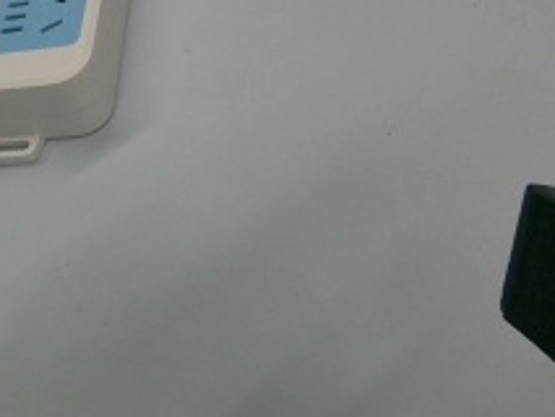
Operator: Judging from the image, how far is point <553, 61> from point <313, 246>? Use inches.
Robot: Around 4.0 in.
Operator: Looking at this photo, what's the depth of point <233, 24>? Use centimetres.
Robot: Around 21.2 cm.
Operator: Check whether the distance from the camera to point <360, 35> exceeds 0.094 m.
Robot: Yes.
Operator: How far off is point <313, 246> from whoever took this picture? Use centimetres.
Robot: Around 16.4 cm.
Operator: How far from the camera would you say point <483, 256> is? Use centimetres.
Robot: Around 16.1 cm.
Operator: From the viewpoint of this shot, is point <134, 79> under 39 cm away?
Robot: Yes.
